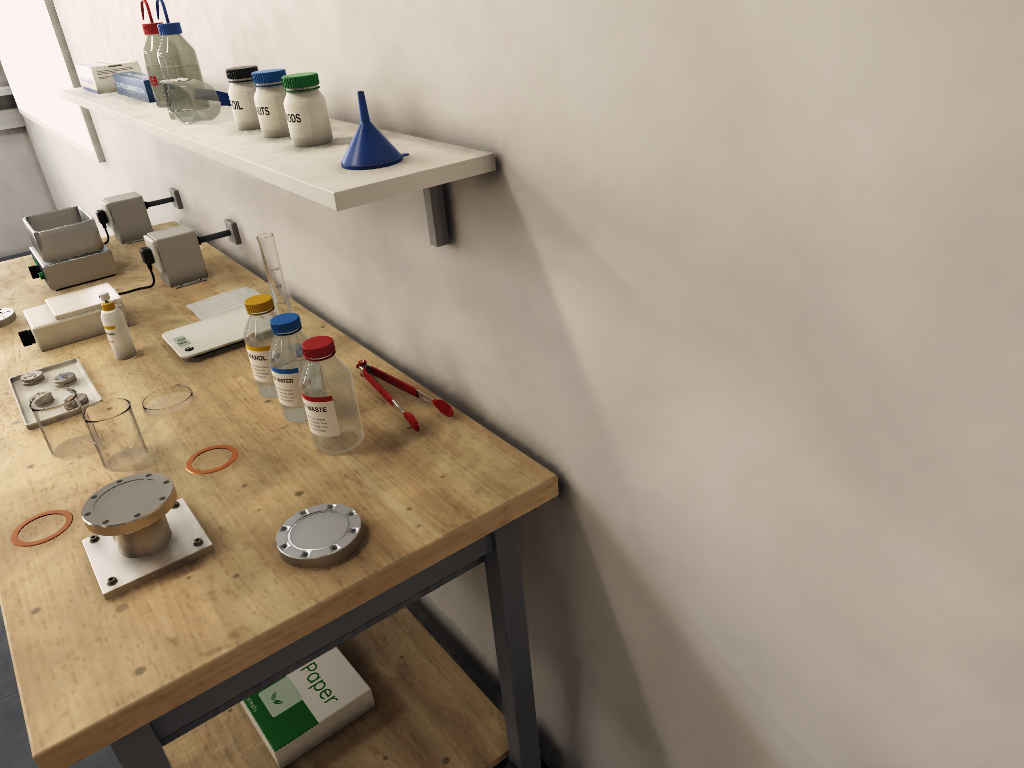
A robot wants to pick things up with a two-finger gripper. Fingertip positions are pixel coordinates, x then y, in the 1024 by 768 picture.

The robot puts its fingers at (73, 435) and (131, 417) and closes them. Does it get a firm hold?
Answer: No

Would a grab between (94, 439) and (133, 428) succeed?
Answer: No

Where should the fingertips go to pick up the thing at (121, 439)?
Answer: [[89, 443], [145, 421]]

